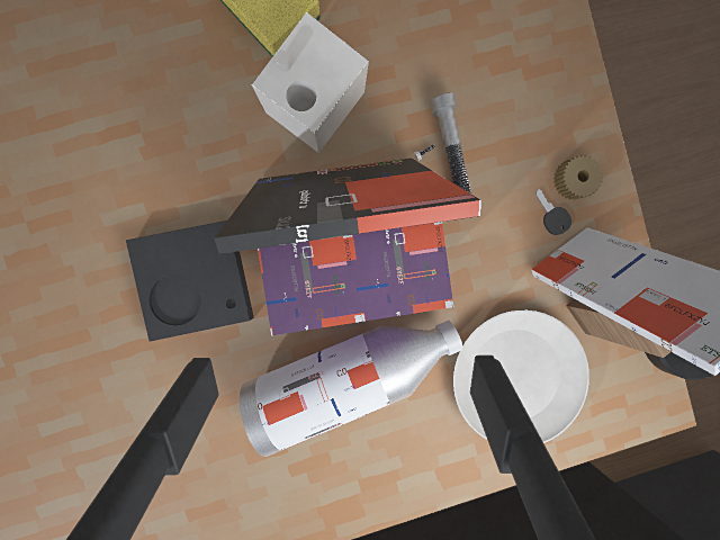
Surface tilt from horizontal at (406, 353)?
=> 34 degrees.
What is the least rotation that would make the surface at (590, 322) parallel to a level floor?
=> 90 degrees.
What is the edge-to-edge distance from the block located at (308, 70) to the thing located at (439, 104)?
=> 0.065 m.
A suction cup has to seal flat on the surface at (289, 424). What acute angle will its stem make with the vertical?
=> 9 degrees.
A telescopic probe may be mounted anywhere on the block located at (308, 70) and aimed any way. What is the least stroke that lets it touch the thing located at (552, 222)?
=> 0.203 m.
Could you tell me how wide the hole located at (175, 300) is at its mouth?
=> 0.048 m.
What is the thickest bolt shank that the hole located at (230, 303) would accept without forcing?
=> 0.010 m.
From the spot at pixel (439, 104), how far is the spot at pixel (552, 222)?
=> 0.167 m.
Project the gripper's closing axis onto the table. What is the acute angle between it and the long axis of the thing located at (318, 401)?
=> 21 degrees.
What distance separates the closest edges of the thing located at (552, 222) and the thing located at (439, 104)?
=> 0.072 m.
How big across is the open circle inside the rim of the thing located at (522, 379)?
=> 0.137 m.
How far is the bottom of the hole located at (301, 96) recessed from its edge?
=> 0.035 m.
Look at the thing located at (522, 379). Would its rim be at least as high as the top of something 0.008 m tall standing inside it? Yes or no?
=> Yes.
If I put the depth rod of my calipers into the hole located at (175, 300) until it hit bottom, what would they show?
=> 0.004 m.
